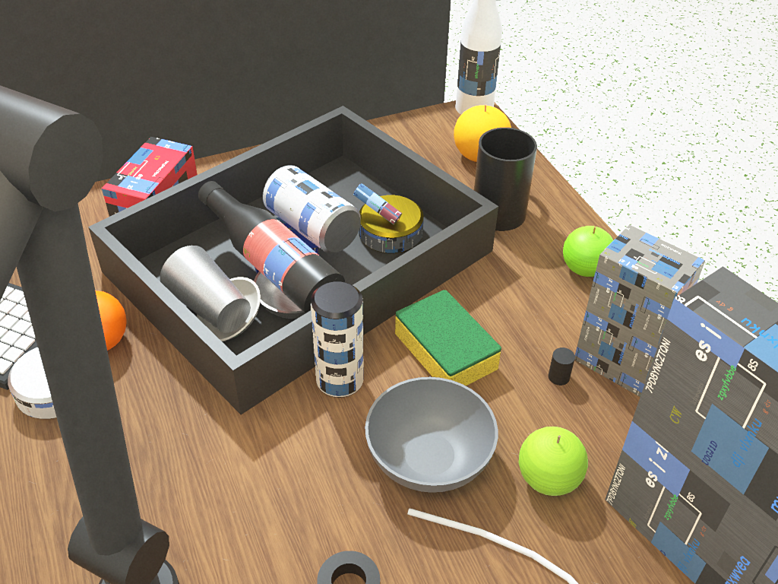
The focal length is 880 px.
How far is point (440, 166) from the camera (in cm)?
127.1
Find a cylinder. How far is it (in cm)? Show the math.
Position in the image: (561, 366)
Edges: (556, 384), (565, 348)
Apparent size = sqrt((565 - 556)**2 + (384 - 348)**2) = 37 px
True size ~ 4.2 cm
Depth = focal length * true size / apparent size = 880 * 4.2 / 37 = 99.9 cm
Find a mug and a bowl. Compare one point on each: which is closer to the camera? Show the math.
Mug: pixel (506, 174), depth ~ 110.6 cm
Bowl: pixel (431, 433), depth ~ 93.0 cm
Compare the depths: 93.0 < 110.6
Closer: bowl
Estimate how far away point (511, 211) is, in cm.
115.0
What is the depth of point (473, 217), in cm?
107.4
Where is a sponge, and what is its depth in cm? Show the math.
Position in the image: (447, 339)
Edges: (413, 304), (481, 377)
Apparent size = sqrt((481 - 413)**2 + (377 - 304)**2) = 100 px
True size ~ 11.6 cm
Depth = focal length * true size / apparent size = 880 * 11.6 / 100 = 102.1 cm
